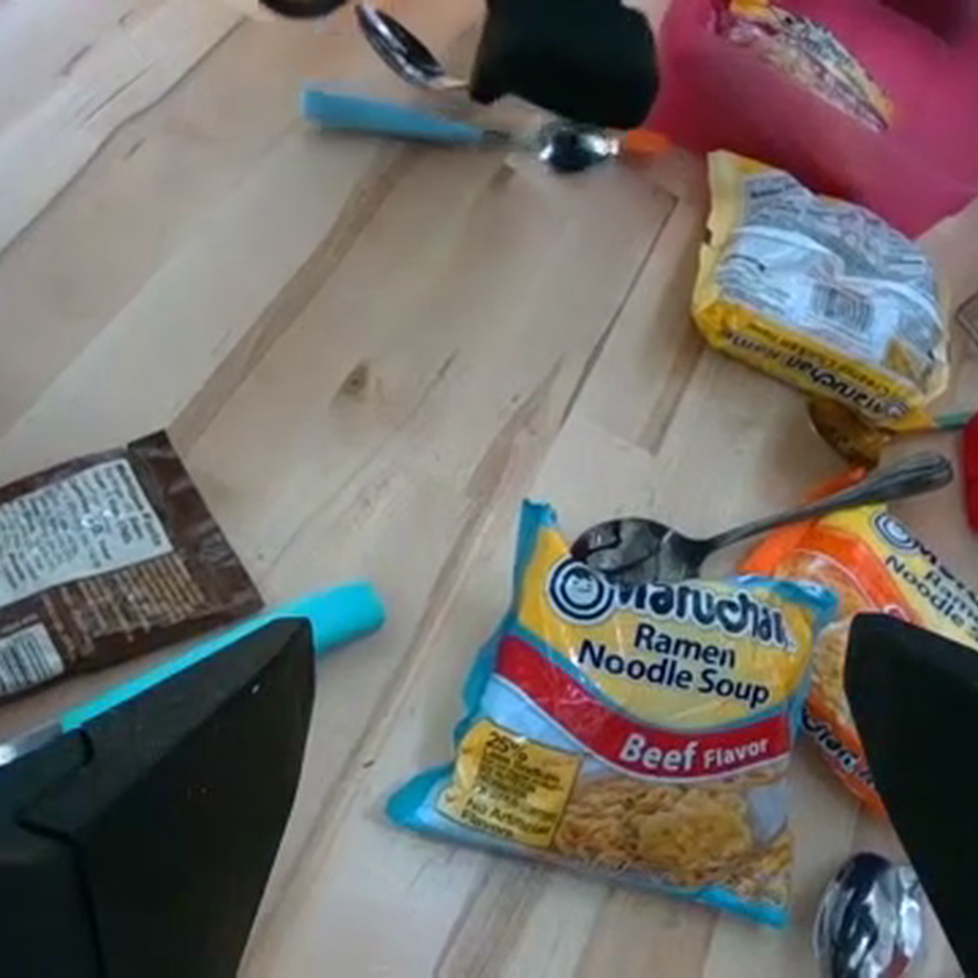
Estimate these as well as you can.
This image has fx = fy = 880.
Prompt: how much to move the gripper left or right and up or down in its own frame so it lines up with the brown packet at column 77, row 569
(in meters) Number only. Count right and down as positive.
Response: [-0.15, 0.07]

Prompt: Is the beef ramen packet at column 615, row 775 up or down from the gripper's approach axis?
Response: down

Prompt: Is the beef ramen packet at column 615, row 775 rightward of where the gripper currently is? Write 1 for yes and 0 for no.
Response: 1

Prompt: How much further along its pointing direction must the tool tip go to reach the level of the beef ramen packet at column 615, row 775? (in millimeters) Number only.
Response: 136

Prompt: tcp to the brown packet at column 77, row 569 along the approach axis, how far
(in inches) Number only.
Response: 7

